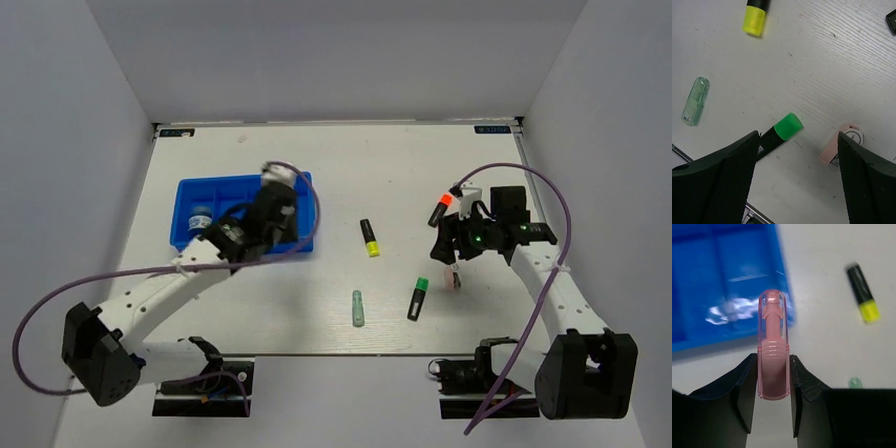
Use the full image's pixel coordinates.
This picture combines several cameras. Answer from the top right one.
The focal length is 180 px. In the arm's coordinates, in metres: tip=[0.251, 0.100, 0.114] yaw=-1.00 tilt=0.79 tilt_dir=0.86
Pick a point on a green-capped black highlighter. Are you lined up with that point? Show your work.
Green-capped black highlighter: at (781, 131)
Where the gripper would land if it went straight down: (822, 116)
Gap right in the image ≈ -0.053 m
Gap up in the image ≈ -0.020 m
Image right, in the arm's axes = (cos(yaw), sin(yaw)) = (cos(-1.00), sin(-1.00)) = (0.540, -0.841)
Image up, in the arm's axes = (-sin(yaw), cos(yaw)) = (0.841, 0.540)
Move = gap right × image right + gap up × image up = -0.053 × (0.540, -0.841) + (-0.020) × (0.841, 0.540) = (-0.045, 0.034) m
New position = tip + move = (0.251, 0.100) + (-0.045, 0.034) = (0.206, 0.134) m
Distance to move = √((-0.045)² + 0.034²) = 0.056 m
Lined up (within 0.02 m)? 0.056 ≥ 0.02, so no
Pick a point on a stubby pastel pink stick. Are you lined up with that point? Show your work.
Stubby pastel pink stick: at (831, 150)
Where the gripper would land if it went straight down: (822, 116)
Gap right in the image ≈ 0.016 m
Gap up in the image ≈ -0.039 m
Image right, in the arm's axes = (cos(yaw), sin(yaw)) = (cos(-1.00), sin(-1.00)) = (0.540, -0.841)
Image up, in the arm's axes = (-sin(yaw), cos(yaw)) = (0.841, 0.540)
Move = gap right × image right + gap up × image up = 0.016 × (0.540, -0.841) + (-0.039) × (0.841, 0.540) = (-0.024, -0.035) m
New position = tip + move = (0.251, 0.100) + (-0.024, -0.035) = (0.227, 0.065) m
Distance to move = √((-0.024)² + (-0.035)²) = 0.042 m
Lined up (within 0.02 m)? 0.042 ≥ 0.02, so no
